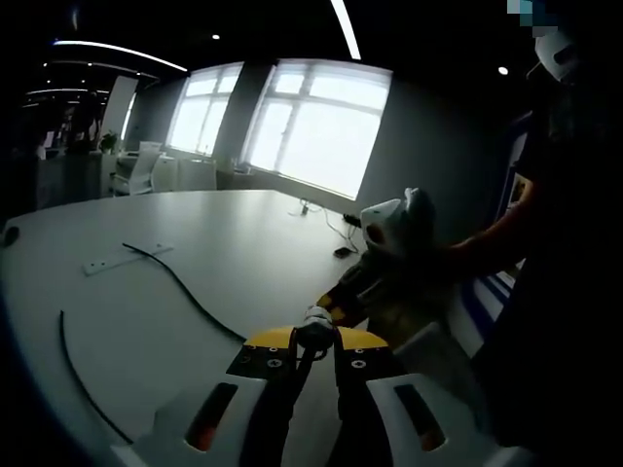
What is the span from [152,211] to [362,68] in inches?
111.84

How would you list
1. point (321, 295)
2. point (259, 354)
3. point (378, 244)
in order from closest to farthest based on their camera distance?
point (259, 354) → point (378, 244) → point (321, 295)

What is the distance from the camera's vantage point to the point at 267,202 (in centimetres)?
149.1

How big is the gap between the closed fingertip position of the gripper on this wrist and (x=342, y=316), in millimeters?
110

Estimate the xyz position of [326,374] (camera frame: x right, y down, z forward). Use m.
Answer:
(0.020, 0.248, 0.309)

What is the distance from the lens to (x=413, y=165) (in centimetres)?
201.4

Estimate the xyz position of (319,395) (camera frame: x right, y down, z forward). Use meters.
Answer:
(0.007, 0.259, 0.260)

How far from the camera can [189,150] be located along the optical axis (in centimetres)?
321.4

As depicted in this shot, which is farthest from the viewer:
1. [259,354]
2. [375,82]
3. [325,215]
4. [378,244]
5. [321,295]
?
[375,82]

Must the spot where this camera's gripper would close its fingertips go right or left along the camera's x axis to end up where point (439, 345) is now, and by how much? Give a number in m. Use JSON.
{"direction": "right", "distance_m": 0.195}

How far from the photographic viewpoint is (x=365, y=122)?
7.213 feet

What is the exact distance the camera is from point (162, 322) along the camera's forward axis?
275 millimetres

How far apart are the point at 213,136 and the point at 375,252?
373.1cm

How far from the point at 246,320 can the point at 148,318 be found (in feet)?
0.674

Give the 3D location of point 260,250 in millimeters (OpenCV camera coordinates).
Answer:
(-194, 52, 709)

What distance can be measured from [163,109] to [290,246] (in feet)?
17.697

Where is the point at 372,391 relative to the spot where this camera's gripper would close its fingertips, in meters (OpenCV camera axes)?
(0.016, -0.004, -0.061)

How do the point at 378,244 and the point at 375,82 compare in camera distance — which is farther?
the point at 375,82

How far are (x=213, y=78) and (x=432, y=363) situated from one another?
4.740 metres

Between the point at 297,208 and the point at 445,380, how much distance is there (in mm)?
1532

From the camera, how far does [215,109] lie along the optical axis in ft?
9.494

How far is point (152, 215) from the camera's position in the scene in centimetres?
64.6

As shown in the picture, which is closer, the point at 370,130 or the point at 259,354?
the point at 259,354

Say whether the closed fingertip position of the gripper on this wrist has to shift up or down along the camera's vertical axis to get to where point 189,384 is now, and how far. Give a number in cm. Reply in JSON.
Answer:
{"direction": "down", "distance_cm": 15.8}

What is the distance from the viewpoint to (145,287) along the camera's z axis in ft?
1.071

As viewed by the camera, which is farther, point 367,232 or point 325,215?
point 325,215

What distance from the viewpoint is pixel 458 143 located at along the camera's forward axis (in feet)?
5.785
